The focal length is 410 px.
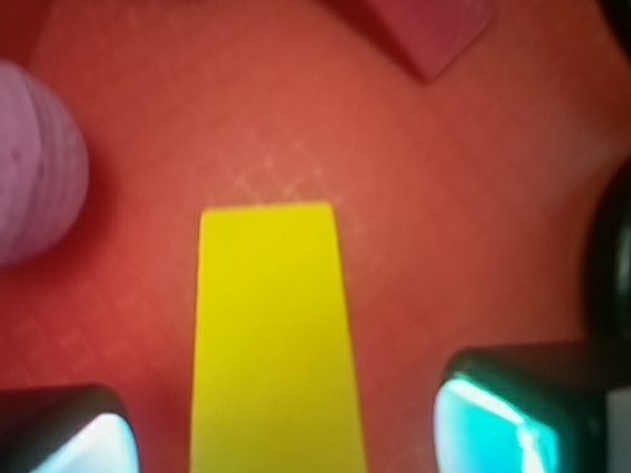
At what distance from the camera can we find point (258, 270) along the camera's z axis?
8.4cm

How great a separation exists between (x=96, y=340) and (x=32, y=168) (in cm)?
4.2

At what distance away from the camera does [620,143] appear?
106mm

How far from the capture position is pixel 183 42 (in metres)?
0.100

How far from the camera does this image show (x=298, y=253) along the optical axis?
86 millimetres

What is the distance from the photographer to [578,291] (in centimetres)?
9.9

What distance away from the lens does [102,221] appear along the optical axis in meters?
0.092

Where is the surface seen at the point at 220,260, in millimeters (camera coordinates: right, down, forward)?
(-20, 5, 85)

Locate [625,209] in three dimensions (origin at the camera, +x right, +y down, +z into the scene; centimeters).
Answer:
(7.1, -0.7, 9.3)

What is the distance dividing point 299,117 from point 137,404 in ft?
0.251

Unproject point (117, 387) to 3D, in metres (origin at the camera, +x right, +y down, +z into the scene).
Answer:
(-0.044, 0.034, 0.087)

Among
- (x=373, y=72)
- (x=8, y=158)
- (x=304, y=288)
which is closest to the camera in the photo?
(x=8, y=158)

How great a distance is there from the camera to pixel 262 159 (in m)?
0.097

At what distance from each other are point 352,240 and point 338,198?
0.034 ft

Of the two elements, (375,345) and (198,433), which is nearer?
(198,433)

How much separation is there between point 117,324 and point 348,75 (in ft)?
0.265

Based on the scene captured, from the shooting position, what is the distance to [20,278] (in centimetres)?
8.8

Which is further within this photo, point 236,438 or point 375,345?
point 375,345

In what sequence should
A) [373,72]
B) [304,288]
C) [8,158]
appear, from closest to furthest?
[8,158] → [304,288] → [373,72]

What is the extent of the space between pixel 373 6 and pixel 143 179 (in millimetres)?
67

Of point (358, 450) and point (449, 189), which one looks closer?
point (358, 450)

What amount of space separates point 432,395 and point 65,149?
9.2 centimetres

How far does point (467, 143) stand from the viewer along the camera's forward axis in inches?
4.03
